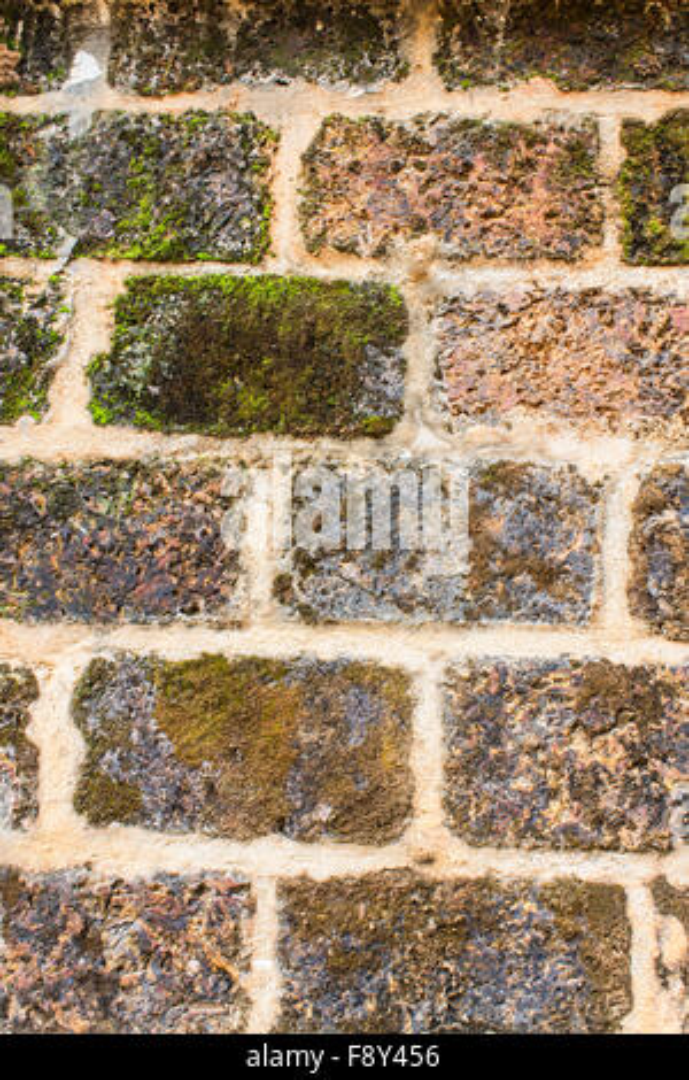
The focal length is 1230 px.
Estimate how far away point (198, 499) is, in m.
1.292
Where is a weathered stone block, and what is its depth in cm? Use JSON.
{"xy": [451, 954], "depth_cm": 125.0}
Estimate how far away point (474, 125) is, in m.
1.299
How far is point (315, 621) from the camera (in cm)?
128.0
